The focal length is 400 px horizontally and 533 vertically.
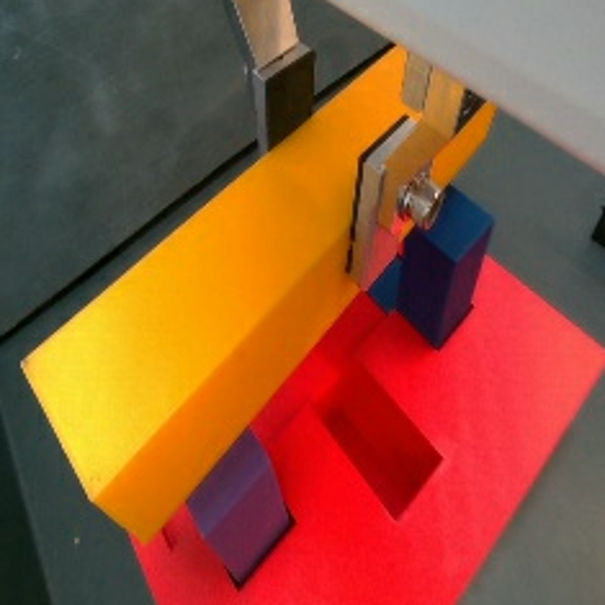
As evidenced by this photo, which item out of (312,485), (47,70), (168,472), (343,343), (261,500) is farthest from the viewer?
(47,70)

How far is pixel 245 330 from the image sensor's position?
0.105m

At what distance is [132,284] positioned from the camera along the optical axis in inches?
4.38

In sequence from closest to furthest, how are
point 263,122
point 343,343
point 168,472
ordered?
1. point 168,472
2. point 263,122
3. point 343,343

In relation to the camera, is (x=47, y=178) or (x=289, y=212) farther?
(x=47, y=178)

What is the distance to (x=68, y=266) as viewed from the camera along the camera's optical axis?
13.37 inches

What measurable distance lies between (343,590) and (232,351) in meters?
0.114

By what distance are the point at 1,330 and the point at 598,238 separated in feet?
1.565

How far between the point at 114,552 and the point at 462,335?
0.738ft

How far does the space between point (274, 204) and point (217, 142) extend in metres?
0.292

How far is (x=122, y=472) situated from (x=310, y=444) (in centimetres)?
12.6

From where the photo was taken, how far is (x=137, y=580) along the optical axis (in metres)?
0.230

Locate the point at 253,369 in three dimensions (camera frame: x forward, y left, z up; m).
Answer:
(0.114, 0.014, -0.014)

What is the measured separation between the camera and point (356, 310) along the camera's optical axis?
253 millimetres

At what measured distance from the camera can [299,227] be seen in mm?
122

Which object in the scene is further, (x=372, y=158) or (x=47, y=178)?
(x=47, y=178)

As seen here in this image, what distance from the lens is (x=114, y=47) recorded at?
13.78 inches

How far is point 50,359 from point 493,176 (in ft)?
1.196

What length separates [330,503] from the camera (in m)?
0.191

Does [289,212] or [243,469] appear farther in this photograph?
[243,469]

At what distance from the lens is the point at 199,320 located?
10.6 cm

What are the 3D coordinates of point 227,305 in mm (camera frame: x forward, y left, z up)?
(109, 20, -1)

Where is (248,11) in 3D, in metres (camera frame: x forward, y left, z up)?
(0.117, 0.016, 0.064)
